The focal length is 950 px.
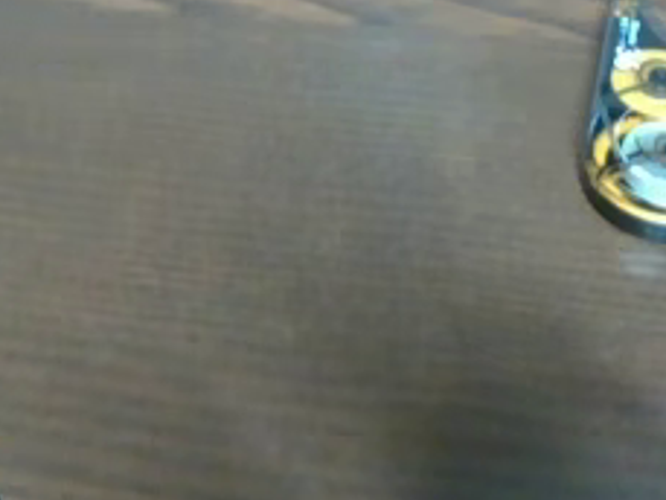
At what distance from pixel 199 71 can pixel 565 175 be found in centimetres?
11.6

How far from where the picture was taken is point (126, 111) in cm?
28.6

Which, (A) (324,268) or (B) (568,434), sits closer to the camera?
(B) (568,434)

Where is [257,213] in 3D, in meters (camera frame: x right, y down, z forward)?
(-0.019, -0.010, 0.261)

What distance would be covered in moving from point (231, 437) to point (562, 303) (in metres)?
0.09

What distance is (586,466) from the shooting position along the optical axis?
21.3 centimetres

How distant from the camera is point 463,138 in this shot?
0.27 meters

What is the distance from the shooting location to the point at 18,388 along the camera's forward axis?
235 millimetres

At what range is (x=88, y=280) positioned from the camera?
0.25m

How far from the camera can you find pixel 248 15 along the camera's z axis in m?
0.31

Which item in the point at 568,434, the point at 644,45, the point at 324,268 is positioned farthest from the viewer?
the point at 644,45

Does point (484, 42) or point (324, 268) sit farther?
point (484, 42)

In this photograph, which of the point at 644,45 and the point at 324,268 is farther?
the point at 644,45

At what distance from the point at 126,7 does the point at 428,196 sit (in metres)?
0.12

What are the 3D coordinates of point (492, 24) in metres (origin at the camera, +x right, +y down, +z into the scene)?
(0.052, -0.073, 0.299)

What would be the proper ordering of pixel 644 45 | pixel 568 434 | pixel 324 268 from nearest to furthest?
pixel 568 434 < pixel 324 268 < pixel 644 45

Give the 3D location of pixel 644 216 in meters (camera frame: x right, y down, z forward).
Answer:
(0.083, -0.009, 0.243)

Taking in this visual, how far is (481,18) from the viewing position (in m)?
0.30

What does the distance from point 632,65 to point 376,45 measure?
3.14 inches

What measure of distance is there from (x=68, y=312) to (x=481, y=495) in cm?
11.2

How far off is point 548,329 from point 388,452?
5.1 cm

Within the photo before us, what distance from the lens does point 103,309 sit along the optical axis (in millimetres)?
246

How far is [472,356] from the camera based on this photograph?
231 mm
